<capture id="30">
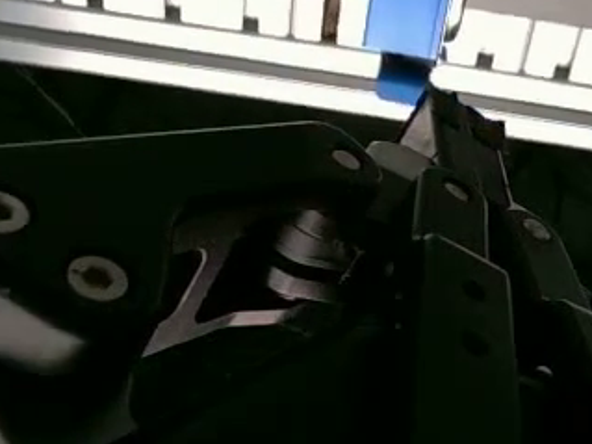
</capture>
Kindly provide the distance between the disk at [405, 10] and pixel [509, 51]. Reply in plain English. Close to 0.181 m.
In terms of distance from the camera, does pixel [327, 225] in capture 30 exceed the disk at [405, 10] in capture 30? No
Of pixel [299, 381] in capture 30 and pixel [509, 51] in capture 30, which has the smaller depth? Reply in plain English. Pixel [299, 381] in capture 30 is nearer the lens.
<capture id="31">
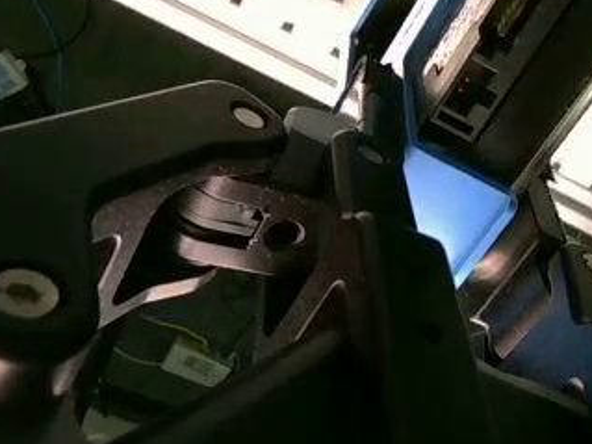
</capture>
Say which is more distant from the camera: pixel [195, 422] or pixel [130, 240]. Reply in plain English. It would be pixel [130, 240].
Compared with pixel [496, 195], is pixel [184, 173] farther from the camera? No
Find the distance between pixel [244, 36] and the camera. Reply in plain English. That's 0.533 m.
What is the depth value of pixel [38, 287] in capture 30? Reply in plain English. Close to 0.072 m.
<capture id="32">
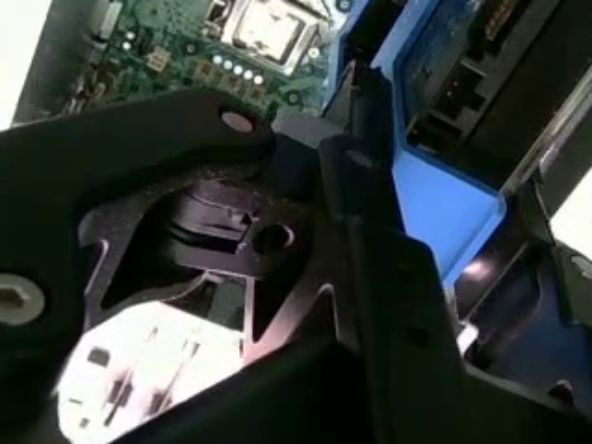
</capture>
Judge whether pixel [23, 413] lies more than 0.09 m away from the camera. No
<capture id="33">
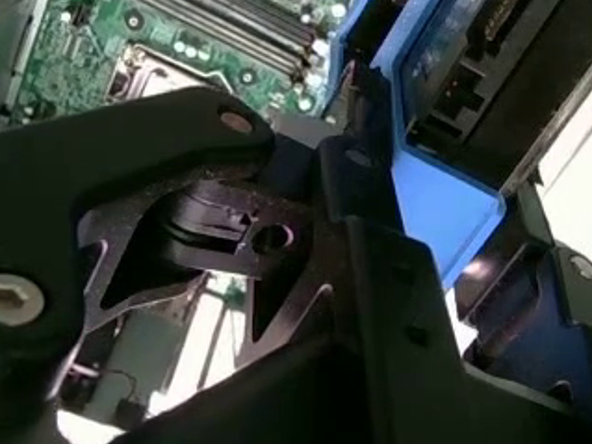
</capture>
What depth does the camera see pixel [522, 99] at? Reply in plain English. Somewhere near 0.129 m.
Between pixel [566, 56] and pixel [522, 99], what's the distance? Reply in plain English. It's about 0.011 m.
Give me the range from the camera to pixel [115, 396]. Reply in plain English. Pixel [115, 396] sits about 0.424 m away.
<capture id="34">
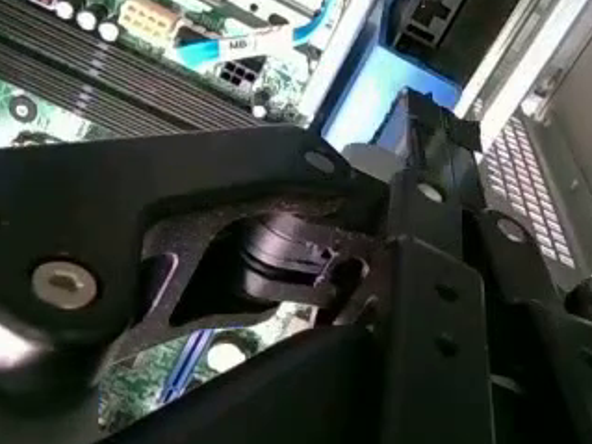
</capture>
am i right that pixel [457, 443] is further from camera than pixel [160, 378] No
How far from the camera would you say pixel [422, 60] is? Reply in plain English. Somewhere near 0.157 m.
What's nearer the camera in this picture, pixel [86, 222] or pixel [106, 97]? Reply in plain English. Closer: pixel [86, 222]
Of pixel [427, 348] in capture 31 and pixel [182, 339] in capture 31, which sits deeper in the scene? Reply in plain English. Pixel [182, 339] in capture 31.
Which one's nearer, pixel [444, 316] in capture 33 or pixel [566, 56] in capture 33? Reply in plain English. pixel [444, 316] in capture 33
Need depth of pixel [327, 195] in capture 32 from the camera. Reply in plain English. That's 0.106 m.
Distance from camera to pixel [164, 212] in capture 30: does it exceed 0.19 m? No
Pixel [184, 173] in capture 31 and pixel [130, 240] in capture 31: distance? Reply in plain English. Best guess: 0.011 m.
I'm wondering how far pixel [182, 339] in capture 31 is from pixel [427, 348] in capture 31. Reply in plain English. It comes to 1.691 m.
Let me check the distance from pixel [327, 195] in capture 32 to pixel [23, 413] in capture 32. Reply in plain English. roughly 0.050 m
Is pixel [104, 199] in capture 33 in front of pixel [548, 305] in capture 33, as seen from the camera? Yes
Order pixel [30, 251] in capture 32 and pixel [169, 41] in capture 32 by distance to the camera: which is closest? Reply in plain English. Pixel [30, 251] in capture 32 is nearer the lens.
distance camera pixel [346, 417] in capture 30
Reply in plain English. That's 0.077 m.
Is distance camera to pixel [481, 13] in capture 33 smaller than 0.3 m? Yes
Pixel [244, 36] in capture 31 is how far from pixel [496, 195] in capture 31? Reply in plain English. About 0.426 m.
